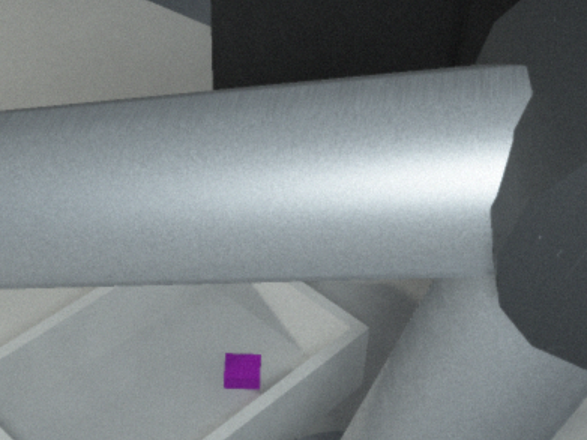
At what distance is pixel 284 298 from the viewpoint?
899 millimetres

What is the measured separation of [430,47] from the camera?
0.94 m

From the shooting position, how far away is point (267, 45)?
0.95m

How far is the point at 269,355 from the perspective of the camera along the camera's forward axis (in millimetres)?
914

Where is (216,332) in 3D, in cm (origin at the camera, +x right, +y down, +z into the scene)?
(-7.3, 10.7, 93.3)

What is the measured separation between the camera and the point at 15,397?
0.84 m

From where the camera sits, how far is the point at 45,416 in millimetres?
848

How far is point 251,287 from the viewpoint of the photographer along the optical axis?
0.93 meters

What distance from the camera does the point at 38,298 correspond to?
3.158 feet

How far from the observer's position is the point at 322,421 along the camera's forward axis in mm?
862
